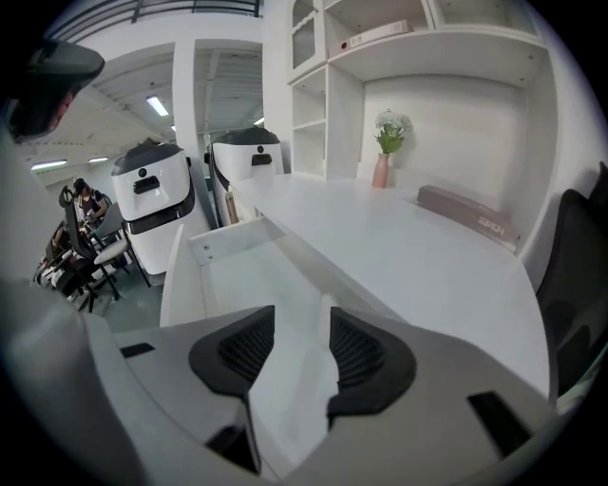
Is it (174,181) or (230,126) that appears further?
(230,126)

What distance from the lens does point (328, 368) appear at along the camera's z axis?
0.16 meters

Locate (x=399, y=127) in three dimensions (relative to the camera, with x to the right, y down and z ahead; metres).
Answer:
(0.317, -0.364, 0.346)

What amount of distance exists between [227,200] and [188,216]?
39.0 centimetres

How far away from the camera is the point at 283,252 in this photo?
0.38m

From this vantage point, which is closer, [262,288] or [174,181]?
[262,288]

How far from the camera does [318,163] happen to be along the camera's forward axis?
872mm

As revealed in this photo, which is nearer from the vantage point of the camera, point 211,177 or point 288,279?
point 288,279

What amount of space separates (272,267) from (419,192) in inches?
17.45

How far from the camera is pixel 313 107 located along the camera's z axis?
663 millimetres

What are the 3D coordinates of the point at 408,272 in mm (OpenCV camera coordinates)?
(121, 39, 139)

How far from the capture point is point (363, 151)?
2.145 ft

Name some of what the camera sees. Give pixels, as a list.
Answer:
- flat greyish case (465, 214)

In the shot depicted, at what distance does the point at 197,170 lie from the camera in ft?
4.22

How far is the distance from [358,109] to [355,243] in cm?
73.4

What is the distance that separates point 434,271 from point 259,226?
15.10 inches

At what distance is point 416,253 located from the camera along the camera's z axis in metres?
0.17

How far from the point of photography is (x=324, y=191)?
0.45m
